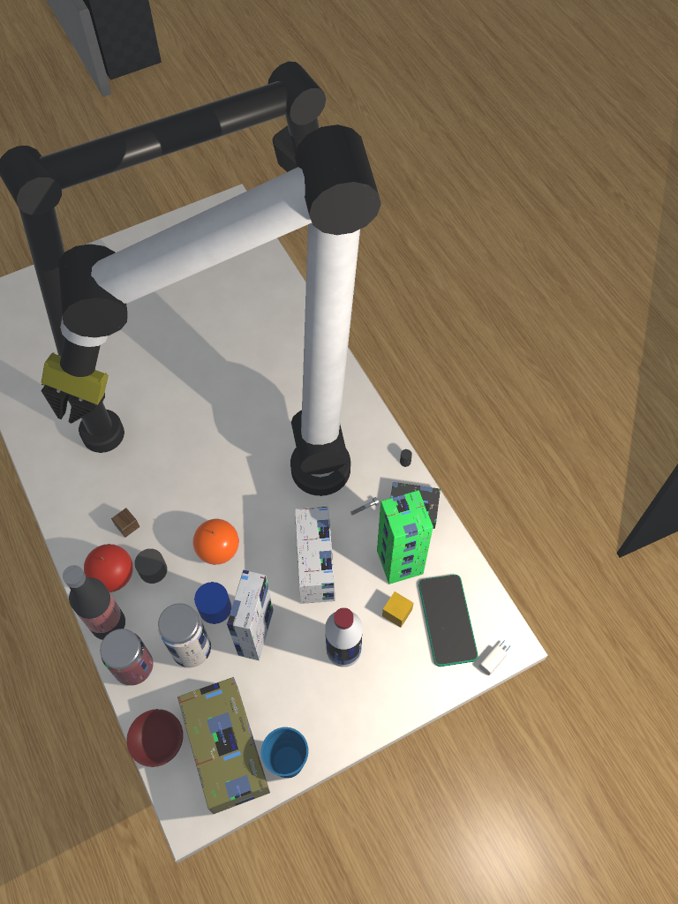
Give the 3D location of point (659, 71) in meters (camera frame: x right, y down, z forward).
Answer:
(1.079, -1.284, 3.108)

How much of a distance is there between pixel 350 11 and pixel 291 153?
212.4cm

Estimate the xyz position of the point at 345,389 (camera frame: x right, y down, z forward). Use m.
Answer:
(0.013, -0.121, 1.791)

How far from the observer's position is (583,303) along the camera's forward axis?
264.8cm

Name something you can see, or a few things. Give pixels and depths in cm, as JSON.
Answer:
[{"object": "box", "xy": [222, 746], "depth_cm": 141.1}]

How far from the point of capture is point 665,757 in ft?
6.728

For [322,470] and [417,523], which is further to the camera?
[322,470]

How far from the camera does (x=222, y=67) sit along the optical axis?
312.9 cm

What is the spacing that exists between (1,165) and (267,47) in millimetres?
2240

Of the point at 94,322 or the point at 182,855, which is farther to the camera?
the point at 182,855

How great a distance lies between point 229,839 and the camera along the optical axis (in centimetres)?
197.7

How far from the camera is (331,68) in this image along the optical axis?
10.248 ft

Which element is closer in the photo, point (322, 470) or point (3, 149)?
point (322, 470)

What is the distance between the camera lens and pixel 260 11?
326.7 centimetres

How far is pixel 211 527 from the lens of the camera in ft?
5.169

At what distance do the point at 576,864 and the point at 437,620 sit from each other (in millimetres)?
780

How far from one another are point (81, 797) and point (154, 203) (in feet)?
5.673

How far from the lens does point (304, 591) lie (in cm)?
153.3
